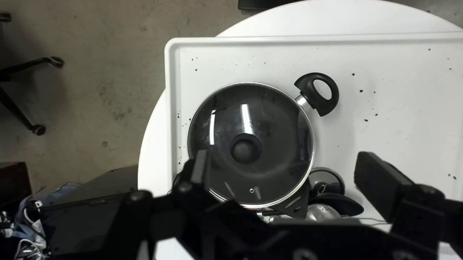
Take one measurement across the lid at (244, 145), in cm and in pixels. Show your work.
Real span ≈ 24.7 cm
Opposite edges: (188, 145), (313, 145)
Span in the image = 313 - 188 = 125 px
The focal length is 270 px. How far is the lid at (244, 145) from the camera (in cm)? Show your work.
Depth = focal length · real span / span in the image = 270 · 24.7 / 125 = 53.4 cm
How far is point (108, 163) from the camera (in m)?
1.56
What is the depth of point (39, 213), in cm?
107.7
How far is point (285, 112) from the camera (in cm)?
49.5
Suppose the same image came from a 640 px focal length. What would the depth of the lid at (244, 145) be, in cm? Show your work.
Depth = focal length · real span / span in the image = 640 · 24.7 / 125 = 126.5 cm
